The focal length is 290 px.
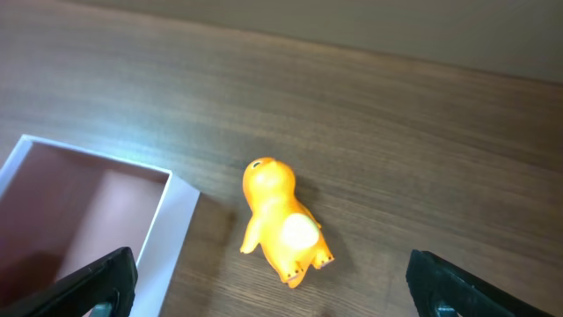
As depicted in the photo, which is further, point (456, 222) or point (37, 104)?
point (37, 104)

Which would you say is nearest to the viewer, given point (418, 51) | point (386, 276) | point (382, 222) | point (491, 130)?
point (386, 276)

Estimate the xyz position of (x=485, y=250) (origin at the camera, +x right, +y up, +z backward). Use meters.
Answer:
(0.245, -0.110, -0.335)

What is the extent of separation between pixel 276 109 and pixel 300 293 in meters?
0.245

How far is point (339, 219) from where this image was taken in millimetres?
357

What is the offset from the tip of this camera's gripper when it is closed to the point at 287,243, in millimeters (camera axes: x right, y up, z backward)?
(9, -52, -194)

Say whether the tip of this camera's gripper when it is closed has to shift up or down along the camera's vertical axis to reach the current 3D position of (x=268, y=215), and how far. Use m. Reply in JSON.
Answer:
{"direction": "down", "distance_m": 0.027}

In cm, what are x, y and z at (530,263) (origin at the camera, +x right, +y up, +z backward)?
(29.2, -12.3, -32.7)

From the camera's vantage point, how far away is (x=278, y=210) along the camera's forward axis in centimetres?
30.5

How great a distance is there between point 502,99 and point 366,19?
225 millimetres

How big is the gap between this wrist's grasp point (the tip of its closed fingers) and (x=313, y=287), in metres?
0.267

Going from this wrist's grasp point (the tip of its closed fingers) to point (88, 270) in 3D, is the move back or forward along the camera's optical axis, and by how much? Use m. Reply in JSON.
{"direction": "back", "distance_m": 0.022}

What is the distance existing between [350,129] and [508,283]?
25.6 cm

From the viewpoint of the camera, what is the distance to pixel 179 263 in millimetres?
350

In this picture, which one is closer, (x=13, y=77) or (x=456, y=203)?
(x=456, y=203)

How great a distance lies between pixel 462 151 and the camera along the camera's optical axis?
0.379m

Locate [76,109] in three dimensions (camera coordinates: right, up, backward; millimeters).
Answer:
(-314, 74, -438)

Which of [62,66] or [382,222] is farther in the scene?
[62,66]

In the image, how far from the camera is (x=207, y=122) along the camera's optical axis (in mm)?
416

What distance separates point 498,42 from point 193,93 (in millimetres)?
427

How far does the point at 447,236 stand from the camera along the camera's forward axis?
1.124 ft

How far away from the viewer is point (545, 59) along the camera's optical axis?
14.89 inches

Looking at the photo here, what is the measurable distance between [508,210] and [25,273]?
599mm

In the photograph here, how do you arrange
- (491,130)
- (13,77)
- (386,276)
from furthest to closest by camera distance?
(13,77), (491,130), (386,276)

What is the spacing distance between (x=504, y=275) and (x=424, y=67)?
29.3cm

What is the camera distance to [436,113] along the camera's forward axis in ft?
1.312

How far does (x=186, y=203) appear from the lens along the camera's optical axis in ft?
1.119
